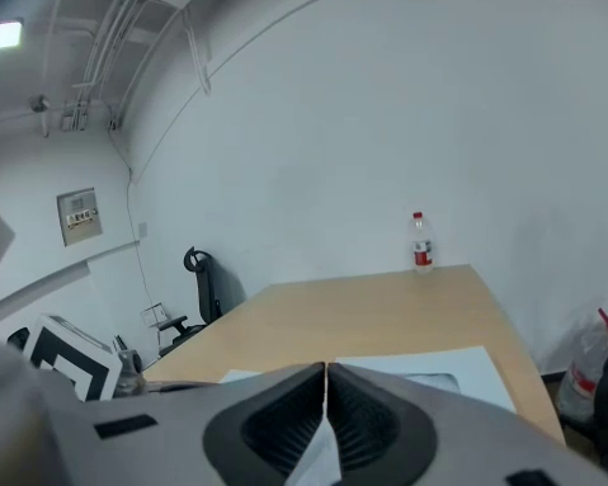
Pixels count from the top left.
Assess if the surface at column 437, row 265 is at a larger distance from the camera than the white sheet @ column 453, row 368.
yes
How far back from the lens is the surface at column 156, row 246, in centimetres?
about 181.6 centimetres
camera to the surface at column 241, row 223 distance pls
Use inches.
about 43.0 inches
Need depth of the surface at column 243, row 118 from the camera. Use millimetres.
about 919 millimetres
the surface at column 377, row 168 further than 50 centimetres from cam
yes
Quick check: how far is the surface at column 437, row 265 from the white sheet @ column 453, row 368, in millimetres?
about 569 millimetres
